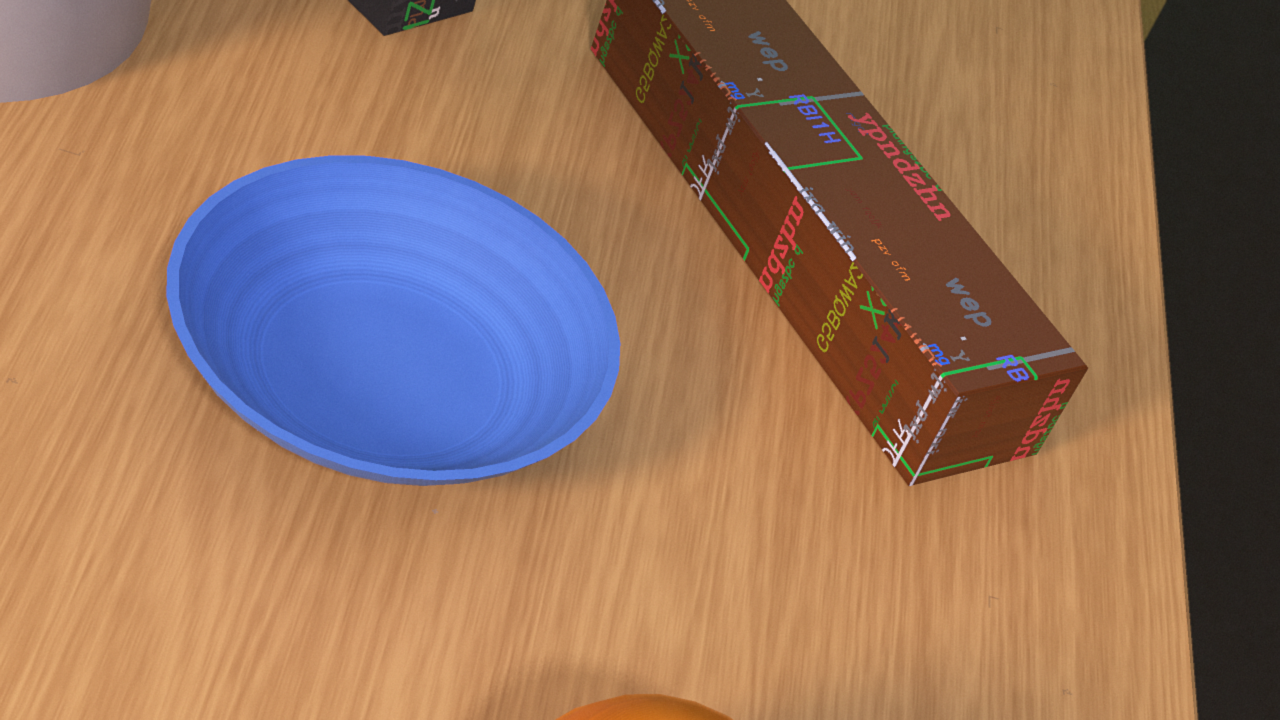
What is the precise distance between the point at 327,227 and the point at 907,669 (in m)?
0.20

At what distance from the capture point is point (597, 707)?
0.44 meters

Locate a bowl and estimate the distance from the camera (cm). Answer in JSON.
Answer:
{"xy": [392, 319], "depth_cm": 58.3}

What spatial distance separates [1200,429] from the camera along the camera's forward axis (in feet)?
4.65

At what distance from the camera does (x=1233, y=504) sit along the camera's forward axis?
132.3 centimetres

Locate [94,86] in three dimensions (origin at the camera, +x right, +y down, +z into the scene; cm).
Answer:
(-15.8, -7.9, 62.3)

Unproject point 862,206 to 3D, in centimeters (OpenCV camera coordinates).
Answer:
(6.4, -4.4, 62.2)

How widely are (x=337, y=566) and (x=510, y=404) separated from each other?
0.07 m

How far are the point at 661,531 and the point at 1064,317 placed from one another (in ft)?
0.59

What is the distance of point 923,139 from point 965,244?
0.11 meters

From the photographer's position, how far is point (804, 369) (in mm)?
622

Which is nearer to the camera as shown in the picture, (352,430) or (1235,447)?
(352,430)

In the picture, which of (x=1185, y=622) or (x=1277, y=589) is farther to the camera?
(x=1277, y=589)

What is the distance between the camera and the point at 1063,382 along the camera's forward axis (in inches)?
23.55

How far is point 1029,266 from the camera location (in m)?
0.69

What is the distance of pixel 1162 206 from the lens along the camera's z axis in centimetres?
163.7

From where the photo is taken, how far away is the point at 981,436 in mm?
598
